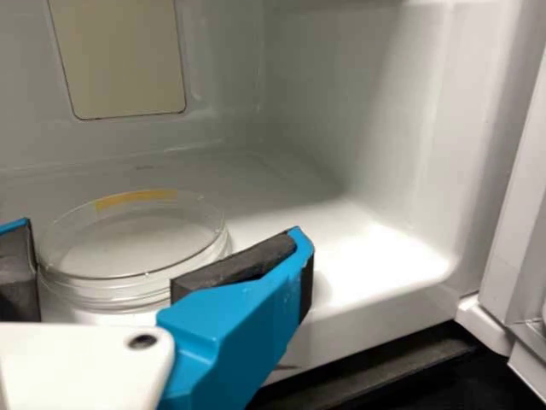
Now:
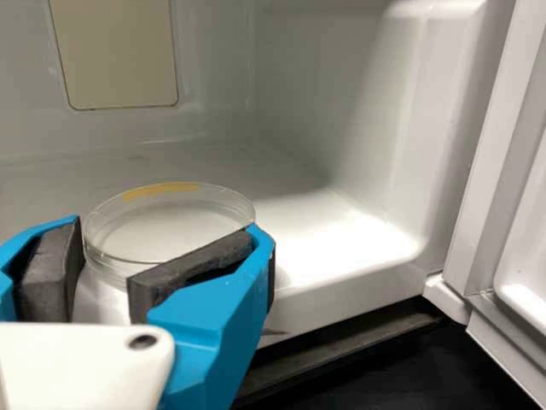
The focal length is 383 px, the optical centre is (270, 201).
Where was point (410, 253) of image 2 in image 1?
[441, 272]
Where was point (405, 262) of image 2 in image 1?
[435, 283]
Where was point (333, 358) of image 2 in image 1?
[353, 395]
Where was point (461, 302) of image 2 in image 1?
[502, 331]
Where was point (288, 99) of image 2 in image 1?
[300, 103]
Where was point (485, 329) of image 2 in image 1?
[531, 363]
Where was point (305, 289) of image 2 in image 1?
[318, 316]
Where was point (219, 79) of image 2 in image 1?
[228, 84]
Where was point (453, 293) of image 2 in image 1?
[492, 320]
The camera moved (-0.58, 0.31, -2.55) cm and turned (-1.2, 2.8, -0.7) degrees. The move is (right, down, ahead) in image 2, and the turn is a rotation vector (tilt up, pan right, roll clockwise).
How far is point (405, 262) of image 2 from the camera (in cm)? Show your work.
Same point in image 1: (435, 283)
Lens distortion: small
Without the rotation = (435, 283) rotated by (1.2, -2.8, 0.7) degrees = (412, 275)
Shift in y = 275 - 262 = 13 px
Pixels from centre = 275 - 201 = 74 px
Depth = (focal length × move down - pixels from centre × move ahead) / shift = (383 × 0.31 - 74 × (-2.55)) / 13 = (118.73 - (-188.7)) / 13 = 307.43 / 13 = 23.6 cm
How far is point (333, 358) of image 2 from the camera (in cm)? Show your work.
Same point in image 1: (353, 395)
Lens distortion: small
Without the rotation = (353, 395) rotated by (1.2, -2.8, 0.7) degrees = (331, 384)
Shift in y = 384 - 358 = 26 px
Pixels from centre = 384 - 201 = 183 px
Depth = (focal length × move down - pixels from centre × move ahead) / shift = (383 × 0.31 - 183 × (-2.55)) / 26 = (118.73 - (-466.65)) / 26 = 585.38 / 26 = 22.5 cm
